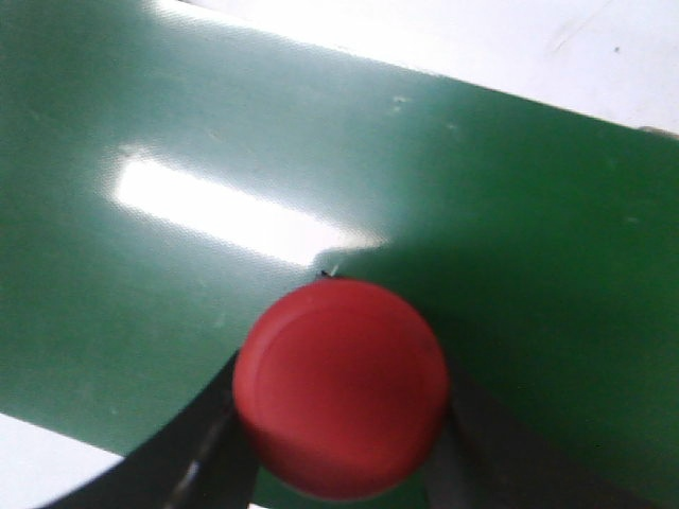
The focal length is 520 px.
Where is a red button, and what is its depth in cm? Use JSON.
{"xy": [341, 379], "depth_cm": 8.4}
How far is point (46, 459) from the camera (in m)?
0.244
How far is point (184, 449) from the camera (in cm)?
7.4
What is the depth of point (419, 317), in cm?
9.3
